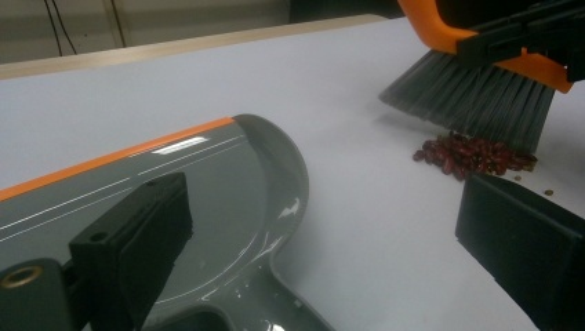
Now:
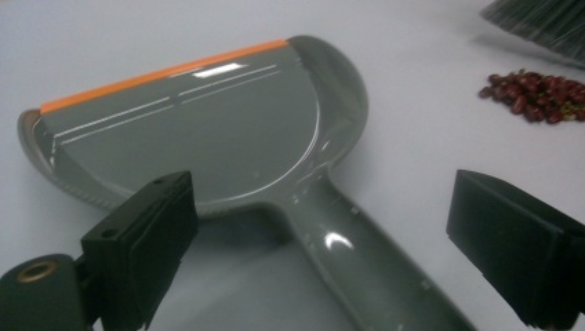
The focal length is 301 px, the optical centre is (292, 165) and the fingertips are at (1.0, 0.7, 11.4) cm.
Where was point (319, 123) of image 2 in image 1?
[266, 204]
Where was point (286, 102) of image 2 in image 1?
[235, 180]
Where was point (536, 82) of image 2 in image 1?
[458, 143]
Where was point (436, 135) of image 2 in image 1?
[380, 202]
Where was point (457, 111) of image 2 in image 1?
[396, 175]
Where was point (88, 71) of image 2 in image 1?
[31, 158]
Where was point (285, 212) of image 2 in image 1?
[224, 314]
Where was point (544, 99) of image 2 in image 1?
[468, 159]
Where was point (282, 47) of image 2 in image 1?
[230, 124]
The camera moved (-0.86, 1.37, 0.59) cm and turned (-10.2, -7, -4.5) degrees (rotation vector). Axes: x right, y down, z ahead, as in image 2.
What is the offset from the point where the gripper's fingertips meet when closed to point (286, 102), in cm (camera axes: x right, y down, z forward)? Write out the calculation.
Match in image 1: (235, 180)
Lens distortion: small
Corrected for the turn = (235, 180) rotated by (10.2, 7, 4.5) degrees = (273, 123)
Shift in y = 123 − 102 = 21 px
Pixels from centre = 123 − 165 = -42 px
Depth = (focal length × move down − pixels from centre × move ahead) / shift = (301 × 1.37 − (-42) × 0.59) / 21 = (412.37 − (-24.78)) / 21 = 437.15 / 21 = 20.8 cm
Right of the camera = (x − centre x) × depth / focal length = (286 − 292) × 20.8 / 301 = -0.4 cm
Down from the camera = (y − centre y) × depth / focal length = (102 − 165) × 20.8 / 301 = -4.4 cm
From the fingertips = (right, down, depth) − fingertips = (-0.4, -4.4, 20.8) − (1.0, 0.7, 11.4) = (-1.4, -5.1, 9.4) cm
If I closed now, would that point be between the fingertips? no
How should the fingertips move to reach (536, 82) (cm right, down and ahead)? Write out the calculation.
Match in image 1: (458, 143)
Lens distortion: small, but there's too little parallax to triangulate reliably
Depth ≈ 22.6 cm
Right of the camera ≈ 18.5 cm
Down from the camera ≈ -6.4 cm
From the fingertips = (right, down, depth) − fingertips = (18.5, -6.4, 22.6) − (1.0, 0.7, 11.4) = (17.5, -7.1, 11.2) cm
If I closed now, would that point be between the fingertips? no
